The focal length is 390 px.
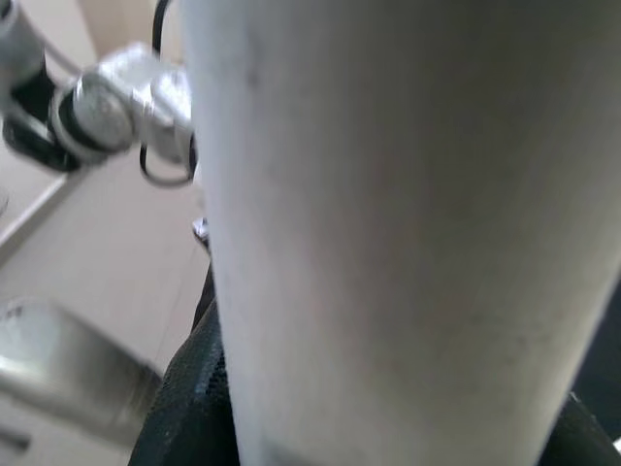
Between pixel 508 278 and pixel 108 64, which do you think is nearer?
pixel 508 278

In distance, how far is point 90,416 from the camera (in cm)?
37.4

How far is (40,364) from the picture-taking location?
34.7cm

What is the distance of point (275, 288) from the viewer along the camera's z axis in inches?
2.09

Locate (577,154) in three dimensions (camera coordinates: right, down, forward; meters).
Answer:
(0.030, -0.008, 0.043)

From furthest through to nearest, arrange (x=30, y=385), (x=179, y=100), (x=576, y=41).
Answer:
(x=30, y=385) → (x=179, y=100) → (x=576, y=41)

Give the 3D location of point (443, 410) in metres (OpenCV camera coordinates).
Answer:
(0.019, 0.026, 0.057)

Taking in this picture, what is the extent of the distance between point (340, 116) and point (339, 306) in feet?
0.078

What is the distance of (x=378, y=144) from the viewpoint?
0.141 ft

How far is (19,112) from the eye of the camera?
308mm

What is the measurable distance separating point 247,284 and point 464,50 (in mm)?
39

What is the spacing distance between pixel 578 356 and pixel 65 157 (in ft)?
1.200

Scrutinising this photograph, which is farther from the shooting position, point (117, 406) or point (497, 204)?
point (117, 406)

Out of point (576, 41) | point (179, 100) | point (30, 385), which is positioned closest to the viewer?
point (576, 41)

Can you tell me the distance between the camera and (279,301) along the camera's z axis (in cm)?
5.3

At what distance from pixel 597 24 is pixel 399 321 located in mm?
38

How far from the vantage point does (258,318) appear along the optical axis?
0.057 meters

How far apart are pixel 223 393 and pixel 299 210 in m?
0.036

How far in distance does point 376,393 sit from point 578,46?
0.158 ft

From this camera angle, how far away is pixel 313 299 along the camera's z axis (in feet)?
0.169

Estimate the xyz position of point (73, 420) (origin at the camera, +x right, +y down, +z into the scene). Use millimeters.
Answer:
(-227, 183, 374)

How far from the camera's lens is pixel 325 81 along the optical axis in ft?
0.137

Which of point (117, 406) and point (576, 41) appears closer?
point (576, 41)
